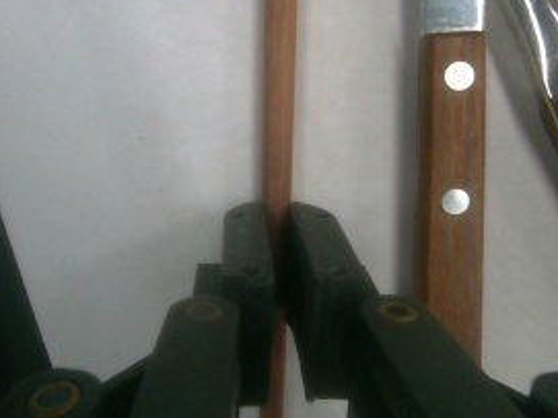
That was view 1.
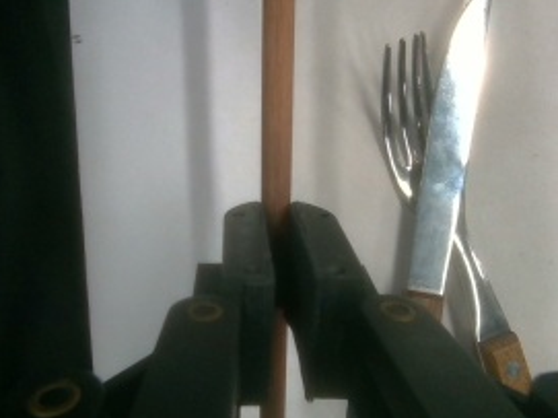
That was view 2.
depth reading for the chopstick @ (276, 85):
8.9 centimetres
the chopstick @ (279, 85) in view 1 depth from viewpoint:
10.4 centimetres
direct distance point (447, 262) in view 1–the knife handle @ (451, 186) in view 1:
1.7 centimetres
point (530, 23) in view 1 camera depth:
10.6 centimetres
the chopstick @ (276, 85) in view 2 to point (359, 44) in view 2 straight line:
8.2 centimetres
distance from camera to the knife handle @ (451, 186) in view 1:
10.3 centimetres
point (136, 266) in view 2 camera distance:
14.4 centimetres
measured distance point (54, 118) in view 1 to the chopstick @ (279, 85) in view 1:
5.3 centimetres
